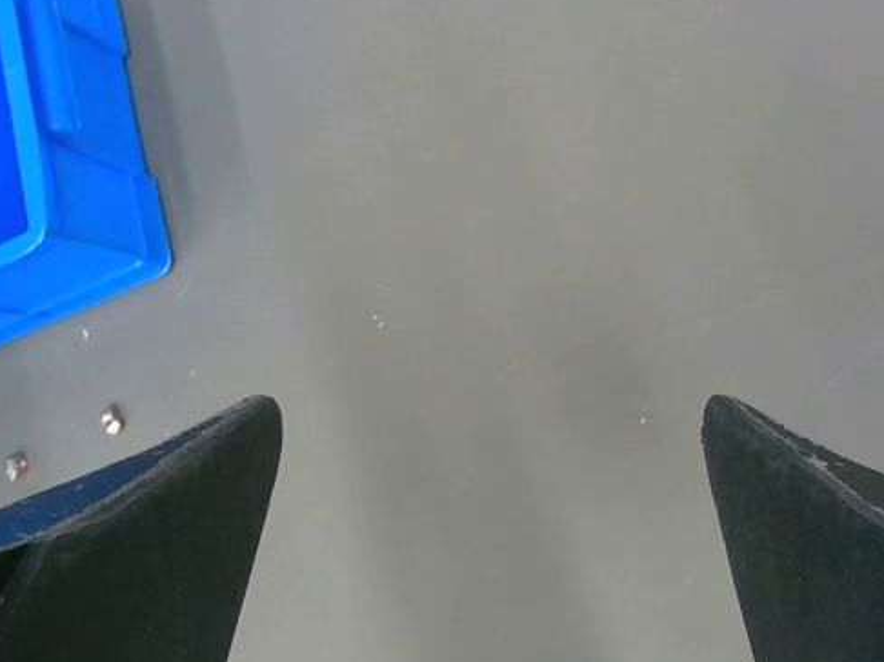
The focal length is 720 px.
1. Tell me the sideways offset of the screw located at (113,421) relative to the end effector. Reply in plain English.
21 cm left, approximately.
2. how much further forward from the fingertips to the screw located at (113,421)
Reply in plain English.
About 12 cm.
